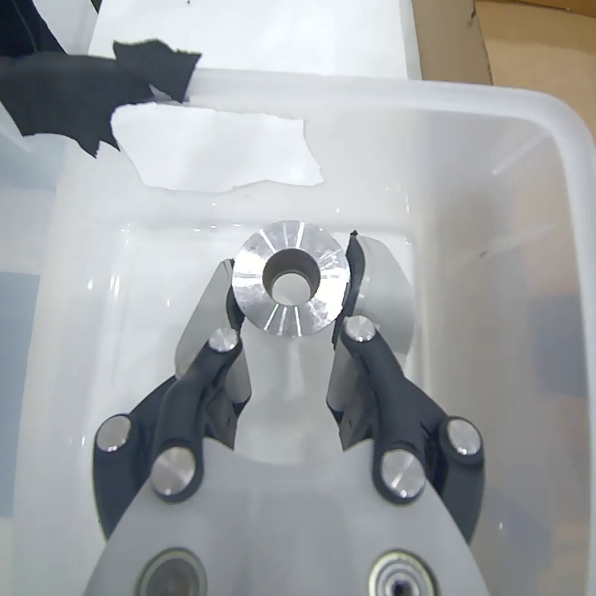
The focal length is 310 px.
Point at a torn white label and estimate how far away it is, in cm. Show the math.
Position in the image: (222, 151)
Edge pixels: (120, 148), (308, 148)
Size in the image = 308 - 120 = 188 px
Physical size ~ 6.7 cm
Depth = focal length * physical size / size in the image = 310 * 6.7 / 188 = 11.0 cm
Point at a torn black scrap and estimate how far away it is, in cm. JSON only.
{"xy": [75, 87], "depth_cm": 8.5}
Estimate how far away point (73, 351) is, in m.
0.16
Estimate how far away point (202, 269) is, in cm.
17.2
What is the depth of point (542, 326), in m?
0.09
